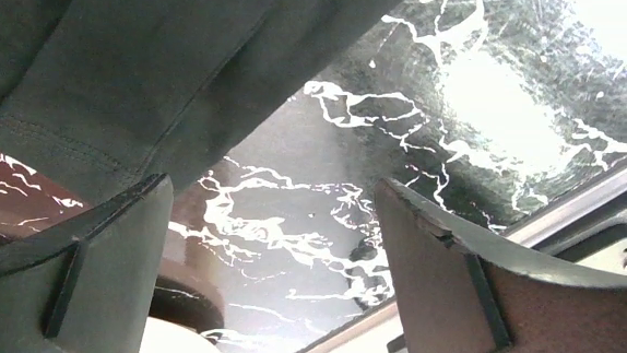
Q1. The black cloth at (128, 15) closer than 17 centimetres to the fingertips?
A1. Yes

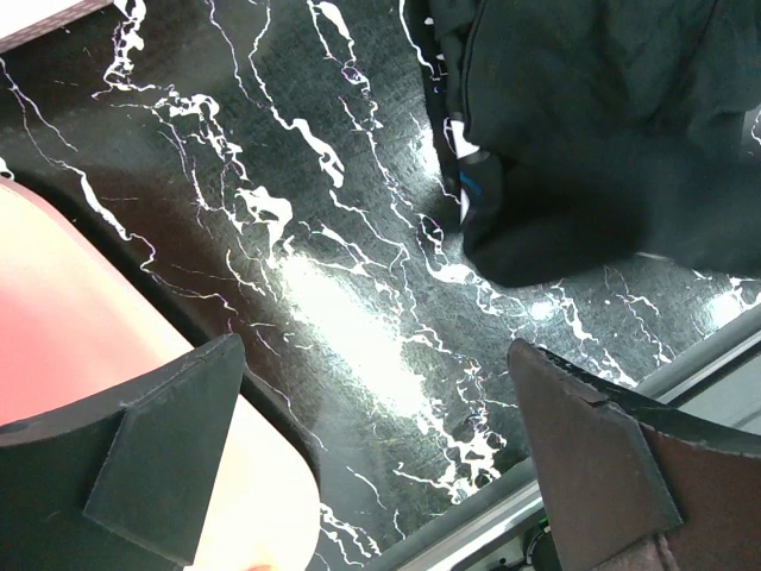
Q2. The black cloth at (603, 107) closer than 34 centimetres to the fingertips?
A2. Yes

